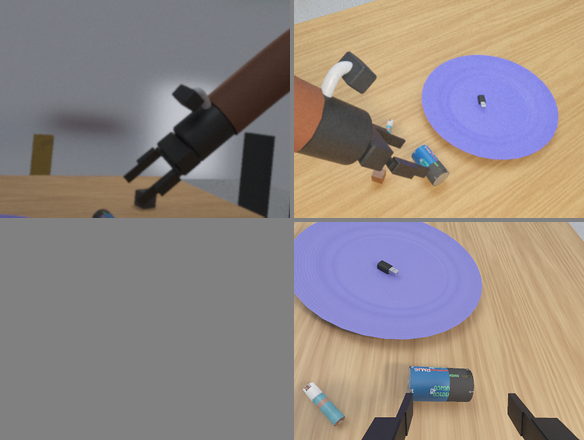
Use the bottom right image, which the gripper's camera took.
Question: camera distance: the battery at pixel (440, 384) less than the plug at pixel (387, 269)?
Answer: yes

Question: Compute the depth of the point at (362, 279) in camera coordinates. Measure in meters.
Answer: Roughly 0.281 meters.

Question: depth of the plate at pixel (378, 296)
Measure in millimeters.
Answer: It's about 270 millimeters away.

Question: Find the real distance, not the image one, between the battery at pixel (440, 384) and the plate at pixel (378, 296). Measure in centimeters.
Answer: Roughly 14.6 centimeters.

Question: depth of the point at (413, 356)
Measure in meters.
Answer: Looks like 0.237 meters.

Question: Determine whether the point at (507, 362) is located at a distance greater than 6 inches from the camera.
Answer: yes

